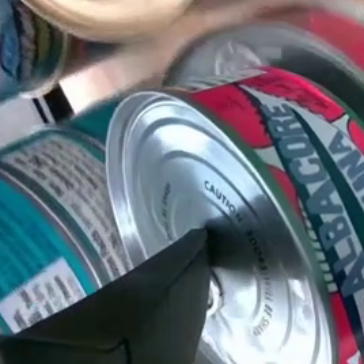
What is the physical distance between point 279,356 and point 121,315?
48 millimetres

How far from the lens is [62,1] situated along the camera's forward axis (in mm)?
117

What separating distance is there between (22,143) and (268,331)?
0.115 metres

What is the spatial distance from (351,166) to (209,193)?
1.23 inches

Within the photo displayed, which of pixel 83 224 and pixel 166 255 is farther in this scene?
pixel 83 224

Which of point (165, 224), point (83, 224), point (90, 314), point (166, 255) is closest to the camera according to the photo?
point (90, 314)

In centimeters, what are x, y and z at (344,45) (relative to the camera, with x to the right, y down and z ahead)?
(5.0, -4.3, 13.0)

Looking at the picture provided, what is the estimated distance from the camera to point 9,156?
0.161m

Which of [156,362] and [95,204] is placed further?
[95,204]

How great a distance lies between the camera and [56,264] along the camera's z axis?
0.473ft

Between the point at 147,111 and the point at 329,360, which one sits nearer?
the point at 329,360

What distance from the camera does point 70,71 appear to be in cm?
20.0

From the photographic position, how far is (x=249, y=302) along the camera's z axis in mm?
99

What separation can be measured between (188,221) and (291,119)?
3.8 centimetres

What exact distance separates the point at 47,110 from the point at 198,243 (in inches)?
10.60

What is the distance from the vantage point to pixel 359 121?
0.090 metres

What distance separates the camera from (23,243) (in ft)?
0.466

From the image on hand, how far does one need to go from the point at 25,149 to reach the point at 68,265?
4.5 centimetres

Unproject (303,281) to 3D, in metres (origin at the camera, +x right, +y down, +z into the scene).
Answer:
(0.023, 0.019, 0.082)

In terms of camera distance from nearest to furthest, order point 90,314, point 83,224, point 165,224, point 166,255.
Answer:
point 90,314
point 166,255
point 165,224
point 83,224

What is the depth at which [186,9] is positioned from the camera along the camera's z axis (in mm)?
99

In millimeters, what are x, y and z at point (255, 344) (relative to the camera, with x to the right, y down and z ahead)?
(17, 38, 103)

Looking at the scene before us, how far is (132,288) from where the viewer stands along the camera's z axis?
7.4 centimetres
